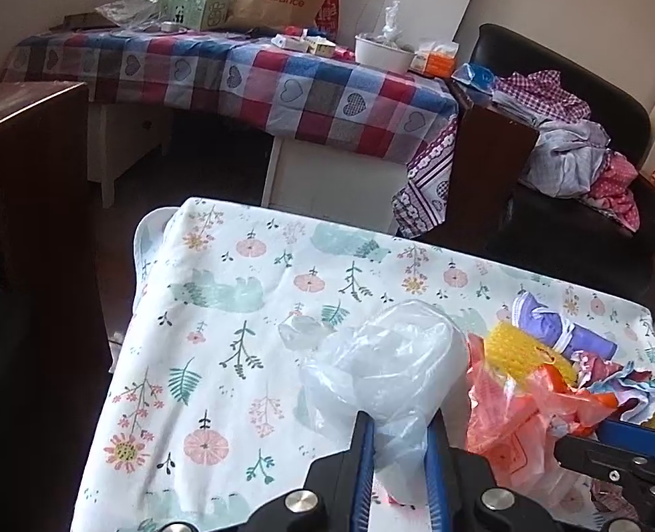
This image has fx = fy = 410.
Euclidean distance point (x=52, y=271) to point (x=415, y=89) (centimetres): 81.3
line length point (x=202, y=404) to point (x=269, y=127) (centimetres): 86.1
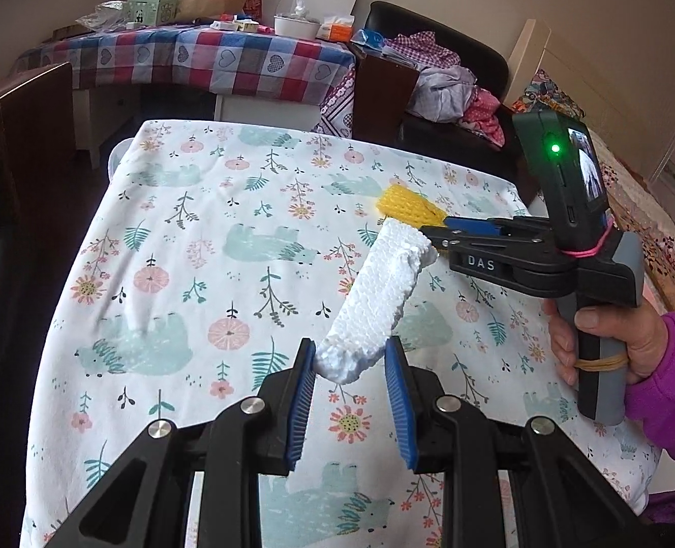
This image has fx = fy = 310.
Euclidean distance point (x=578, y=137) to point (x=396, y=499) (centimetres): 22.4
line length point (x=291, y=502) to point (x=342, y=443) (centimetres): 4.0
